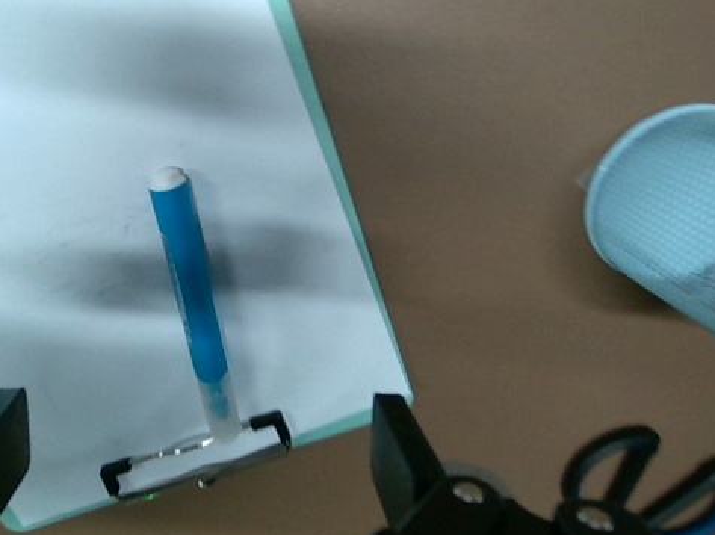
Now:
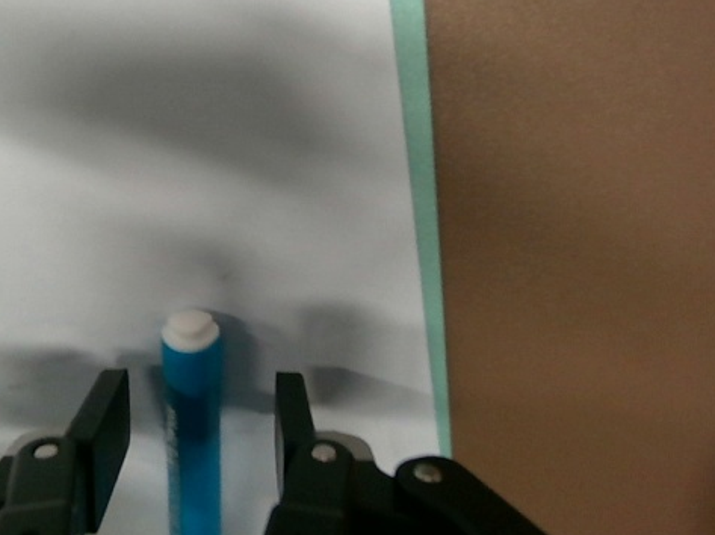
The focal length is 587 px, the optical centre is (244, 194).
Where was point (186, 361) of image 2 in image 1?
[166, 199]
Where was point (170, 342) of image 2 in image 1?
[153, 187]
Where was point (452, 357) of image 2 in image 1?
[348, 172]
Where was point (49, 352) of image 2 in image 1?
[79, 218]
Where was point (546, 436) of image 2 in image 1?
[429, 219]
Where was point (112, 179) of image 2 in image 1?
[96, 90]
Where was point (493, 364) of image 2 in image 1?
[377, 173]
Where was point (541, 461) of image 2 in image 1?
[431, 238]
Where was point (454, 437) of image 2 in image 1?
[365, 231]
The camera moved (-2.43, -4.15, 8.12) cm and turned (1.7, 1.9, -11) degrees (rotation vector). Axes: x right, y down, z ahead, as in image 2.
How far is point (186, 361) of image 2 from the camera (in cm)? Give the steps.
Same point in image 1: (166, 199)
Lens distortion: small
Corrected for the turn = (166, 199) rotated by (-1.7, -1.9, 11) degrees = (145, 199)
Disparity in y = 199 - 361 = -162 px
Pixels from centre = 199 - 194 = 5 px
Depth = (focal length * move down - pixels from centre * move ahead) / disparity = (587 * (-4.15) - 5 * 8.12) / (-162) = (-2436.05 - 40.6) / (-162) = -2476.65 / (-162) = 15.3 cm
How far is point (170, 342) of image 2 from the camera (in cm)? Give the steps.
Same point in image 1: (153, 187)
Lens distortion: small
Corrected for the turn = (153, 187) rotated by (-1.7, -1.9, 11) degrees = (134, 185)
Disparity in y = 185 - 342 = -157 px
Pixels from centre = 185 - 194 = -9 px
Depth = (focal length * move down - pixels from centre * move ahead) / disparity = (587 * (-4.15) - (-9) * 8.12) / (-157) = (-2436.05 - (-73.08)) / (-157) = -2362.97 / (-157) = 15.1 cm
